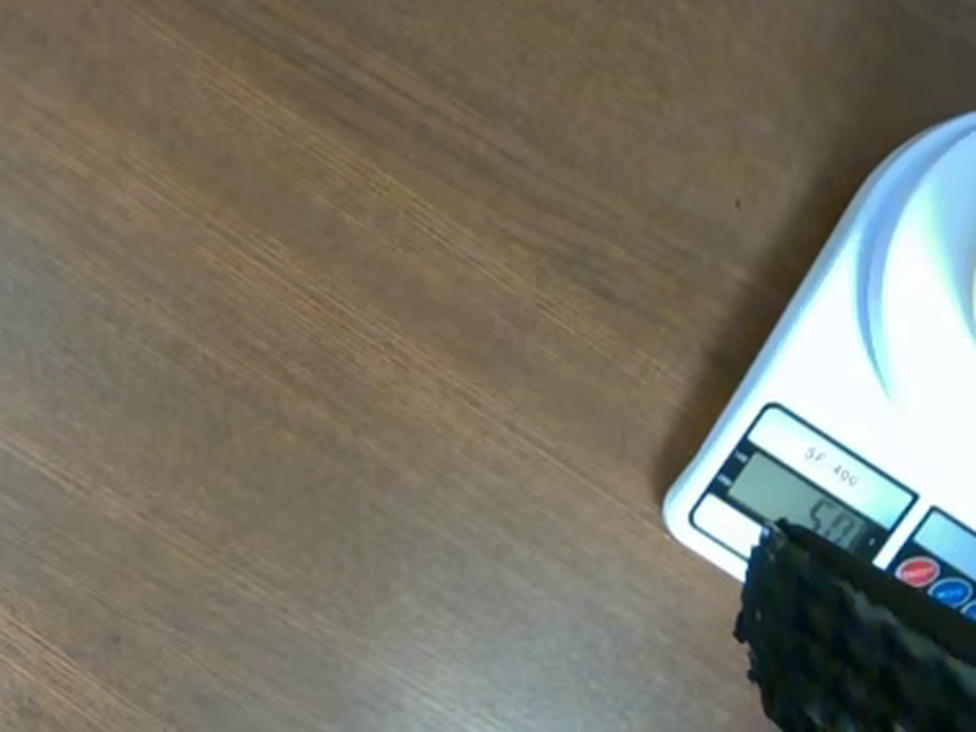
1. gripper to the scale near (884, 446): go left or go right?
right
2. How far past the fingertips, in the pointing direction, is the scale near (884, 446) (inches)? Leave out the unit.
7.0
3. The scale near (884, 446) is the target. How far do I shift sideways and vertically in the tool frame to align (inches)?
right: 7.4, down: 4.8
